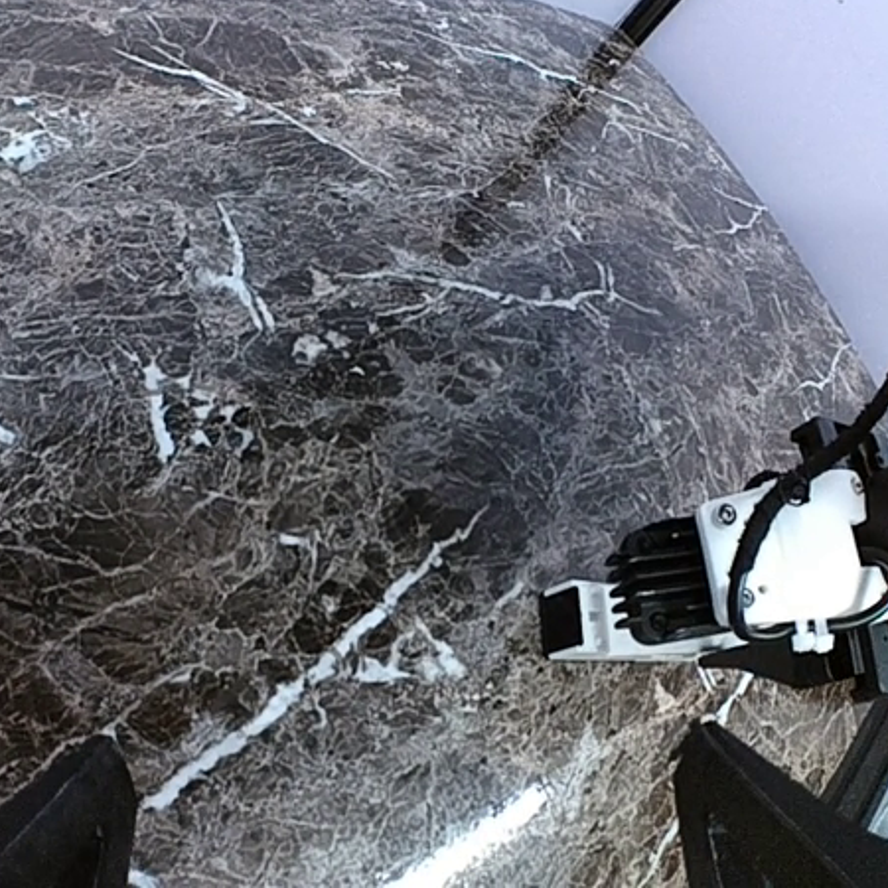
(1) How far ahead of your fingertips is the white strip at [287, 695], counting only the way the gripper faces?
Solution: 0.091 meters
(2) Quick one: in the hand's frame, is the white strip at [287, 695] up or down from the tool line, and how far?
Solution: Down: 0.081 meters
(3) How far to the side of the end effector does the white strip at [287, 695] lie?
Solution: Left: 0.037 meters
